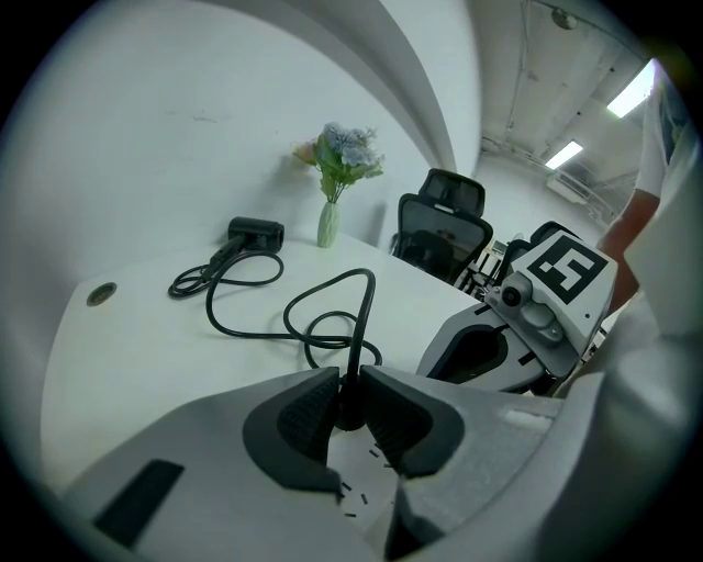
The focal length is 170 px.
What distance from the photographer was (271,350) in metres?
0.17

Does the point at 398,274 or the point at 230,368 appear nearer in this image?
the point at 230,368

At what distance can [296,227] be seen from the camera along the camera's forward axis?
537 mm

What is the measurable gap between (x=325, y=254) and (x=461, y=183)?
74.9 centimetres

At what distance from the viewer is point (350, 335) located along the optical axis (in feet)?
0.75

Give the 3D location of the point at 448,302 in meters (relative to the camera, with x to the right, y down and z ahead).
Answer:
(0.250, 0.057, 0.389)

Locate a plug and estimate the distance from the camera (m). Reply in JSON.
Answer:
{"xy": [349, 409], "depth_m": 0.094}

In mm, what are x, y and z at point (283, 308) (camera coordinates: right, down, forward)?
(-102, 44, 240)

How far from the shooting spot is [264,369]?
0.502 feet

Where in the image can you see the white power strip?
(368,484)

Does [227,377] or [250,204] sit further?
[250,204]

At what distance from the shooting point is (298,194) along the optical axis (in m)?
0.48

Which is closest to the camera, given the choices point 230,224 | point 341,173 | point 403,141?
point 230,224

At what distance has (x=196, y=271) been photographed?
240mm

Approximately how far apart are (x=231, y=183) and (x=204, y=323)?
0.34 metres

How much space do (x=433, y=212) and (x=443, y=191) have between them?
121mm

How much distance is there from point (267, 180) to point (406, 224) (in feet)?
2.69

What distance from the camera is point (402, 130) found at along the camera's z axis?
0.72 metres

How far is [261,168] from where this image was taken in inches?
13.98
